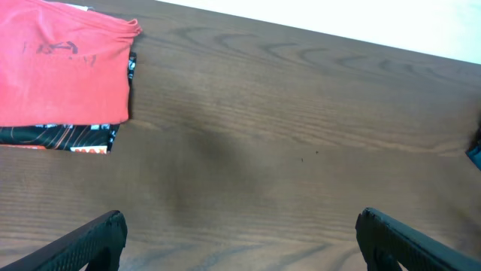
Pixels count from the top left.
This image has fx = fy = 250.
Is the orange cloth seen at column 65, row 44 to the gripper's left or to its right? Format: JSON
Answer:
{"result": "left"}
If we only count the gripper's forward direction, how far is the orange cloth from the fingertips? (in centimetres) Format: JSON
Answer:
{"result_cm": 33.5}
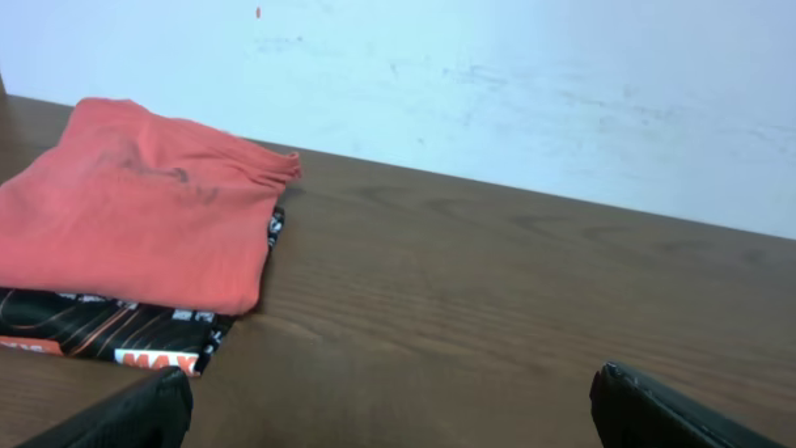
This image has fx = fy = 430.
Is the orange cloth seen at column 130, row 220 to the gripper's left or to its right? Format: JSON
Answer:
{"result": "left"}
If we only count the gripper's forward direction, how far is the orange cloth from the fingertips? (in centimetres) Format: JSON
Answer:
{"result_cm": 20.3}
